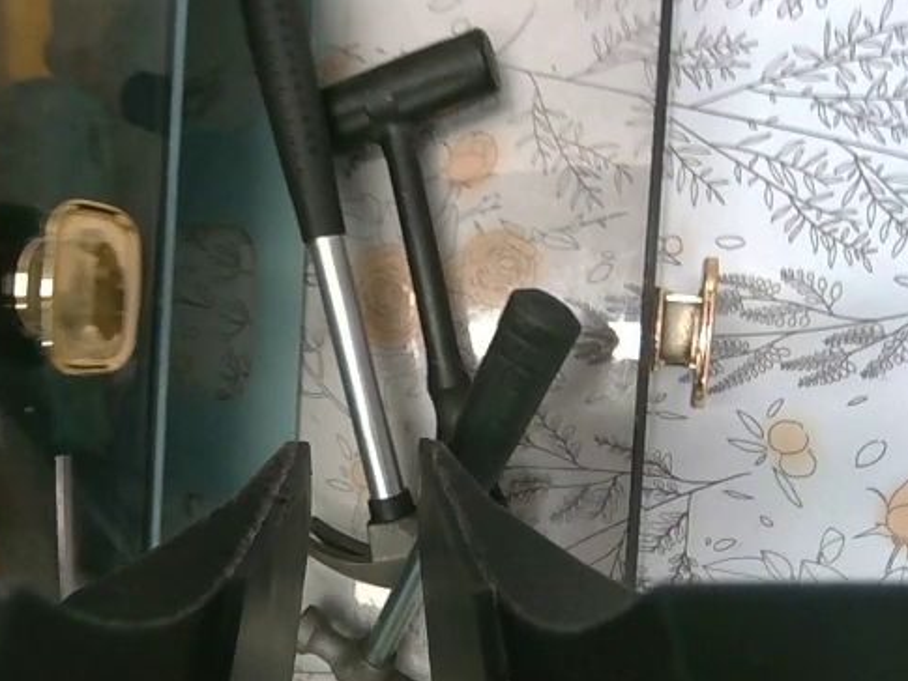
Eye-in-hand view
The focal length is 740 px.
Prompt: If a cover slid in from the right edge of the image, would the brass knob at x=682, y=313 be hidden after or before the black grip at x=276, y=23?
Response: before

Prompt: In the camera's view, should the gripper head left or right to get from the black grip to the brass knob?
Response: right

